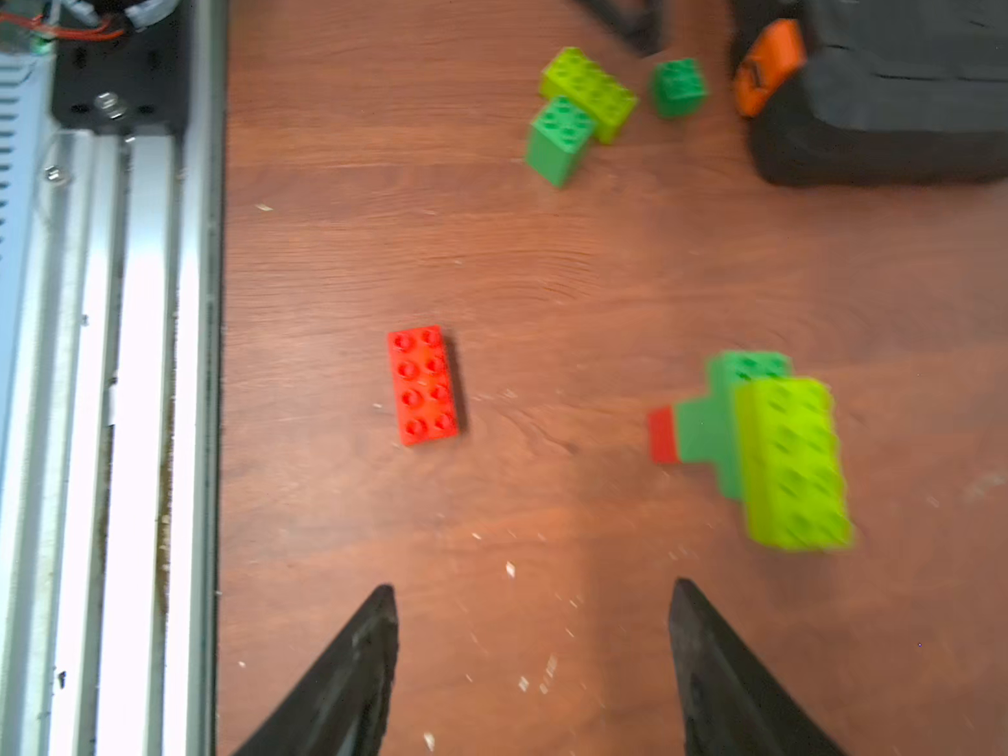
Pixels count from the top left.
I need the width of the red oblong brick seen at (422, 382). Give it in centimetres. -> 3.4
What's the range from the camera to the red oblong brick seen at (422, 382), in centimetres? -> 25.3
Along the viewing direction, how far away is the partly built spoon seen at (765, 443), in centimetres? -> 18.1
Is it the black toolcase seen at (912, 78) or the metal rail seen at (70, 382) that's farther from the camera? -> black toolcase
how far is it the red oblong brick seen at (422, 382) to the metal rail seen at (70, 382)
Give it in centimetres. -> 19.0
